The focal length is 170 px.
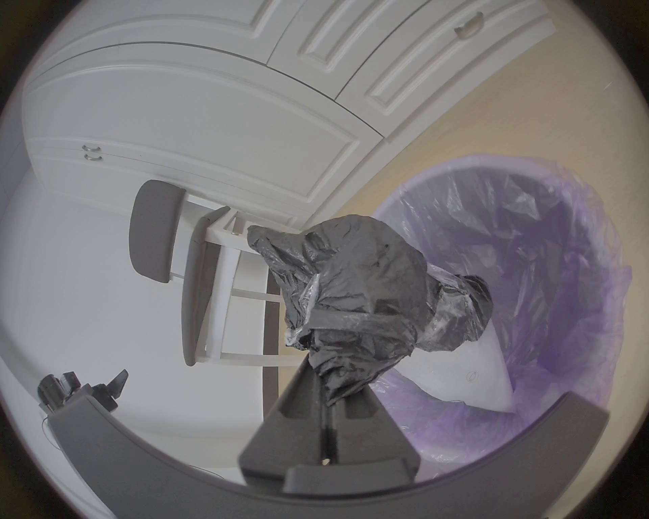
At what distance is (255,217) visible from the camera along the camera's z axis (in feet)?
2.12

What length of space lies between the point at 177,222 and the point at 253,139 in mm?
415

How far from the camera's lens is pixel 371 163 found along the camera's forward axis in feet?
1.71

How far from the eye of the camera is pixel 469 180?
10.3 centimetres

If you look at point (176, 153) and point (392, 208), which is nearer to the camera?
point (392, 208)

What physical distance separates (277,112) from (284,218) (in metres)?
0.44

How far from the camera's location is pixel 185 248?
29.07 inches

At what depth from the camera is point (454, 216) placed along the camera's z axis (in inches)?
5.02

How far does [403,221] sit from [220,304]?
0.37 m

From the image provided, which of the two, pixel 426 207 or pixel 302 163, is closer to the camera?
pixel 426 207

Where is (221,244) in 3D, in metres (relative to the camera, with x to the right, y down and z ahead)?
(-0.191, -0.030, 0.298)

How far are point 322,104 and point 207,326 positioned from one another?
604 mm

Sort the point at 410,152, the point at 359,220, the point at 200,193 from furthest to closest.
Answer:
the point at 200,193
the point at 410,152
the point at 359,220

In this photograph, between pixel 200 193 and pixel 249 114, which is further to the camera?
pixel 200 193

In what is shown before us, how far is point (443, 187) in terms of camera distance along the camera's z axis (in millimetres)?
124

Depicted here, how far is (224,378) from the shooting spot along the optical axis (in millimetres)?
742

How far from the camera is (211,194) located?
0.58 meters

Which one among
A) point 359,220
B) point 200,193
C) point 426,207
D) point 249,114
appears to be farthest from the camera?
point 200,193

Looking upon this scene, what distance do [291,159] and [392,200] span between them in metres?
0.45

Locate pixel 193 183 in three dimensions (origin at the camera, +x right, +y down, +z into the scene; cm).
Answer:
(-48.0, -28.3, 52.0)

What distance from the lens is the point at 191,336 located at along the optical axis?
0.31 meters

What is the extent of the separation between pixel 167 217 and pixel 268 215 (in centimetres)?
40.4

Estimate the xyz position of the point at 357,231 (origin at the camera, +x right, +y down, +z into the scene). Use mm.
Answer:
(18, -15, 90)
